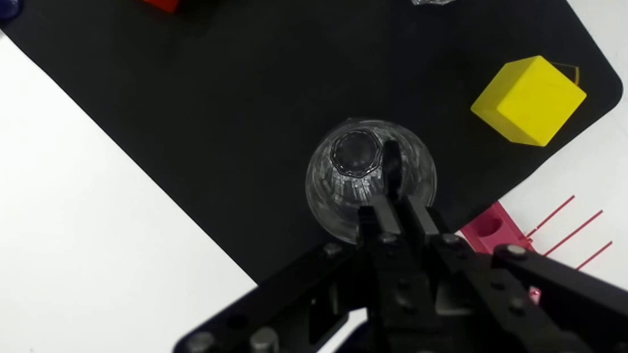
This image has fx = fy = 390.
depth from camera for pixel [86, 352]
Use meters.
About 0.406 m

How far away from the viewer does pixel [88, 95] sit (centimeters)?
About 34.4 cm

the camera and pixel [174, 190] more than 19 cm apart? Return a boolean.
True

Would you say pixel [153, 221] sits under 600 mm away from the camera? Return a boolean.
True

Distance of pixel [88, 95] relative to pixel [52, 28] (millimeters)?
About 60 mm

